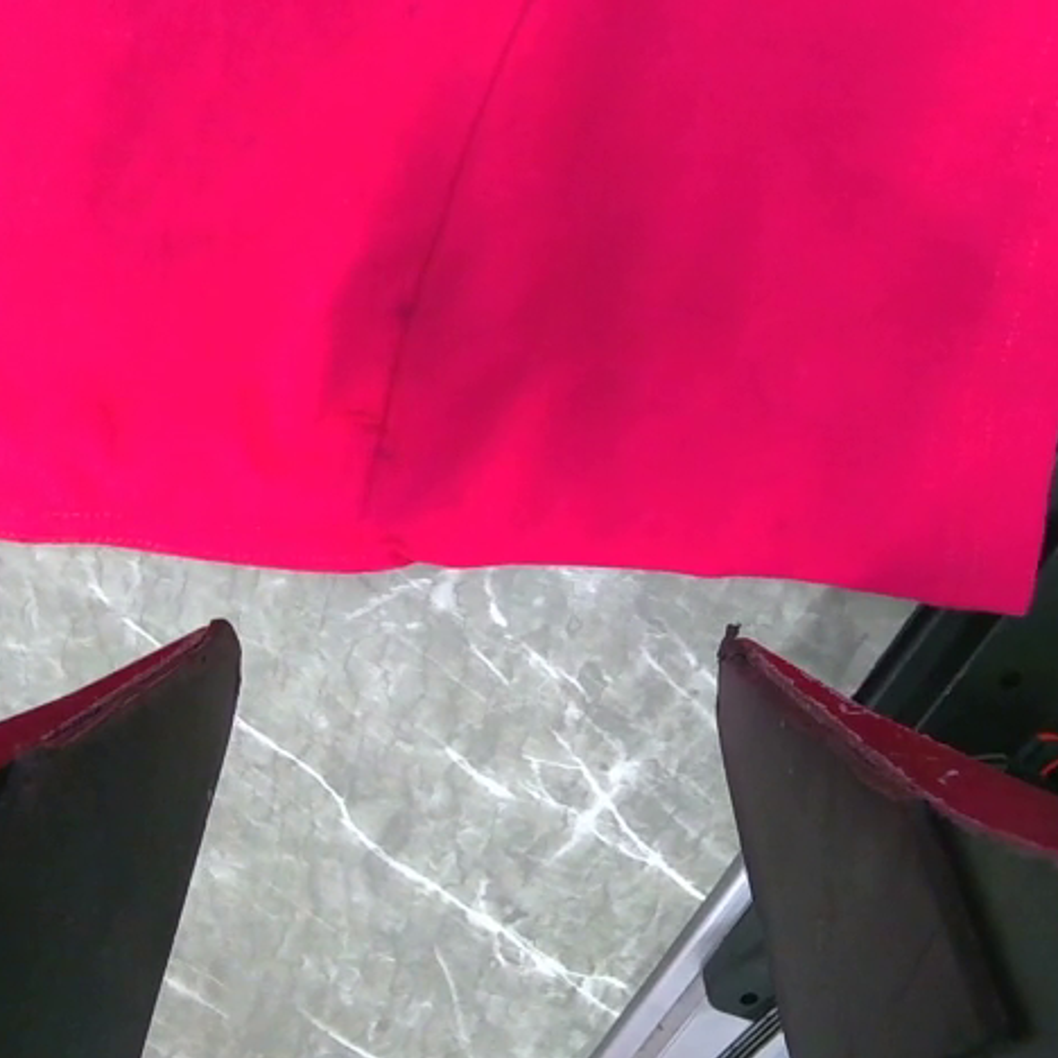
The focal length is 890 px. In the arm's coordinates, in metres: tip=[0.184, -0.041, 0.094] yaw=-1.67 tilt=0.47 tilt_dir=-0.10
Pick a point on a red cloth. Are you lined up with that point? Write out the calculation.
Red cloth: at (710, 288)
Spot straight below the gripper: (490, 483)
Gap right in the picture ≈ 0.051 m
Gap up in the picture ≈ 0.049 m
Picture right, in the arm's axes = (cos(yaw), sin(yaw)) = (cos(-1.67), sin(-1.67)) = (-0.099, -0.995)
Picture up, in the arm's axes = (-sin(yaw), cos(yaw)) = (0.995, -0.099)
Move = gap right · picture right + gap up · picture up = 0.051 · (-0.099, -0.995) + 0.049 · (0.995, -0.099) = (0.044, -0.056) m
Target = tip + move = (0.184, -0.041) + (0.044, -0.056) = (0.228, -0.097) m
Distance to move = √(0.044² + (-0.056)²) = 0.071 m
Lined up (within 0.02 m)? 0.071 ≥ 0.02, so no
